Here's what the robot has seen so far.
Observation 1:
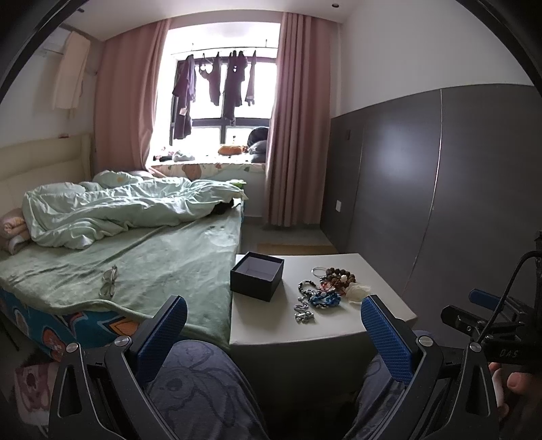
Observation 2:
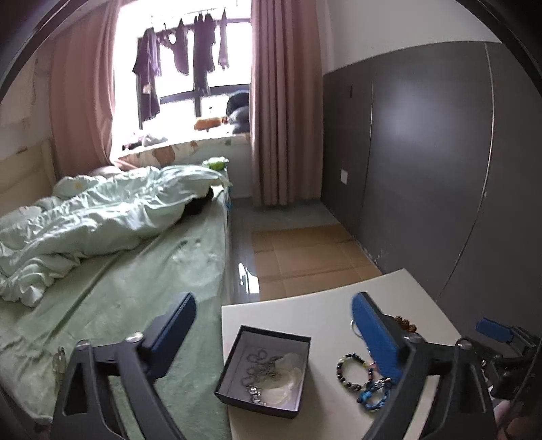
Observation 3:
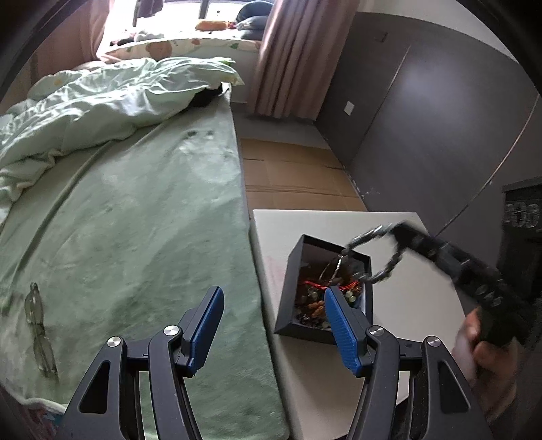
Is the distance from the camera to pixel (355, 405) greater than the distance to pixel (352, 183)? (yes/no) No
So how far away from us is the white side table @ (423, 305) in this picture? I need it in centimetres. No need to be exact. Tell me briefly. Around 31 cm.
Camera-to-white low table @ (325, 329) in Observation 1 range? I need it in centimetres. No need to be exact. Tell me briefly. Its depth is about 39 cm.
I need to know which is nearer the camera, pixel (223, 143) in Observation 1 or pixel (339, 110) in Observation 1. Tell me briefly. That would be pixel (339, 110) in Observation 1.
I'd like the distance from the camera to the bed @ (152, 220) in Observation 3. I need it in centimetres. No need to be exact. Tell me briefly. About 28 cm.
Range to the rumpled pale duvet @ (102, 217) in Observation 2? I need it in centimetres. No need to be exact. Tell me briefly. It's 53 cm away.
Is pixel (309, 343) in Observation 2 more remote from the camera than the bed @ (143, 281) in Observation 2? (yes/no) No
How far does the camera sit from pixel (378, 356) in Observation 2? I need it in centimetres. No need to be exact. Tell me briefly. It's about 7 cm away.
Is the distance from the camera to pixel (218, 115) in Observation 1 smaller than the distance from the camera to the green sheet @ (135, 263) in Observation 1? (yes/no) No
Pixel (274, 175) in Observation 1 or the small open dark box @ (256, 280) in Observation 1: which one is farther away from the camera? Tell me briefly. Pixel (274, 175) in Observation 1 is the more distant one.
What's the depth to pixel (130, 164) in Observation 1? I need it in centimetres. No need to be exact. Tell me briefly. I'd say 169 cm.
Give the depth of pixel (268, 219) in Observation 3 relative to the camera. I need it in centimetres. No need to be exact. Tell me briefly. Estimated at 33 cm.
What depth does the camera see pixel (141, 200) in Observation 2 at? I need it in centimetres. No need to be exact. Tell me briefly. Looks like 71 cm.
